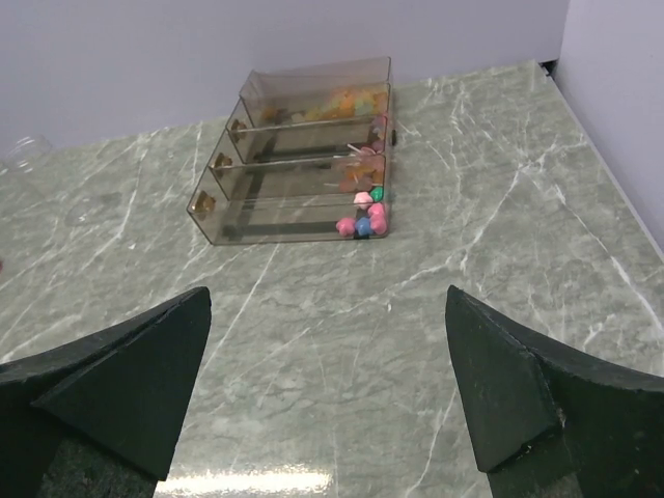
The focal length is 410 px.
| fingertip approach offset of the candies at (363, 225) | 23.8 cm |
| the candies at (363, 225) sideways distance from gripper | Right 3.0 cm |
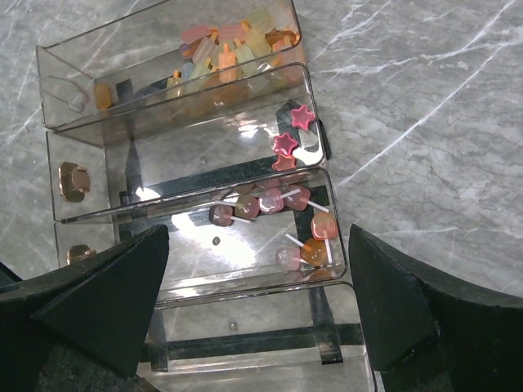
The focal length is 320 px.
| fingertip approach offset of the candies at (225, 45) | 21.3 cm |
| the candies at (225, 45) sideways distance from gripper | Left 3.6 cm |
